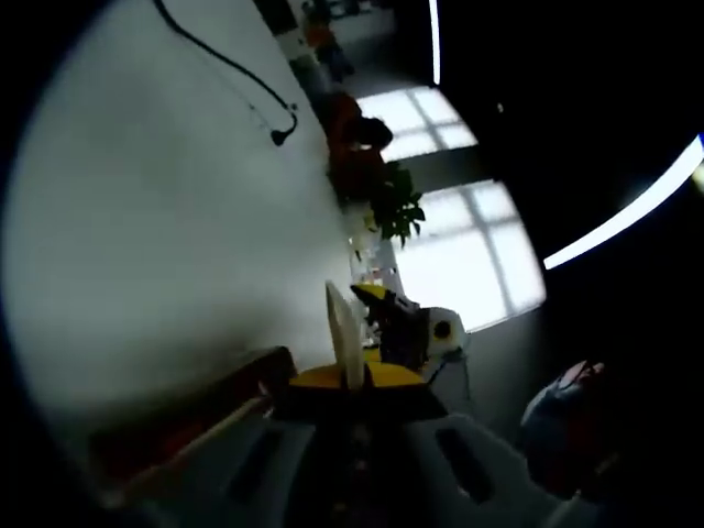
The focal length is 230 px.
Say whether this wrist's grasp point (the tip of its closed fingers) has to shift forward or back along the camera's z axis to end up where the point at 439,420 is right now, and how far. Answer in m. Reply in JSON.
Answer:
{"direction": "back", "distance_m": 0.070}

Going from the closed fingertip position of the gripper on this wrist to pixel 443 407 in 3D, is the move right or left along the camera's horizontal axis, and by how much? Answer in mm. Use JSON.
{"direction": "right", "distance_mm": 32}

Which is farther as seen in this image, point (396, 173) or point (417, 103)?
point (417, 103)

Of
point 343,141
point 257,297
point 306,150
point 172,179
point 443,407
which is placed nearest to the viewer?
point 443,407

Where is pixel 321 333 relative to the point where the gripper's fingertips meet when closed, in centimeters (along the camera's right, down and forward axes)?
(-6.7, 8.8, 29.4)

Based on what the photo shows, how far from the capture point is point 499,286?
88.56 inches

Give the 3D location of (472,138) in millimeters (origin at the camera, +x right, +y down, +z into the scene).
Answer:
(1642, -1768, 2686)

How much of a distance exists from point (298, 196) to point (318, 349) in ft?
1.08

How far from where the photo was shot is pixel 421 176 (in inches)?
106.42

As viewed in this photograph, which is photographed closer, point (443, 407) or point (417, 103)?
point (443, 407)

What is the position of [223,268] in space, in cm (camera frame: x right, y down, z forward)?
(-13.8, 0.8, 20.7)

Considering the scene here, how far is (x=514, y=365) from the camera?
1977 mm

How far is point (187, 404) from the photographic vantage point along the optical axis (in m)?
0.11

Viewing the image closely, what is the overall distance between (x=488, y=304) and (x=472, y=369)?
74.1cm

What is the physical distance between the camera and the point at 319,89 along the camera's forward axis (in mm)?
1249

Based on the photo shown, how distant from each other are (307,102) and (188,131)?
0.92 m

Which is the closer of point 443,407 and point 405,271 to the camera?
point 443,407

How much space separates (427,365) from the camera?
268 millimetres

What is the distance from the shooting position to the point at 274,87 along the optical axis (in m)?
0.46

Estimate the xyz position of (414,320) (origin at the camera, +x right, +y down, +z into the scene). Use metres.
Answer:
(0.072, 0.077, 0.285)

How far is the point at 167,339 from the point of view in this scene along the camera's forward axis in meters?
0.12

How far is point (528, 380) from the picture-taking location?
6.165 feet

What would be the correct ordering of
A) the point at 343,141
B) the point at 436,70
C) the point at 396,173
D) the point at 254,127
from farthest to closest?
the point at 436,70
the point at 343,141
the point at 396,173
the point at 254,127

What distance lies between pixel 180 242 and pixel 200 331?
0.08m

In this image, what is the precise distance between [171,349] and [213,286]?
8.0 cm

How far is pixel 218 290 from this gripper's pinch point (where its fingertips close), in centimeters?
15.0

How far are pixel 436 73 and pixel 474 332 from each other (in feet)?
12.91
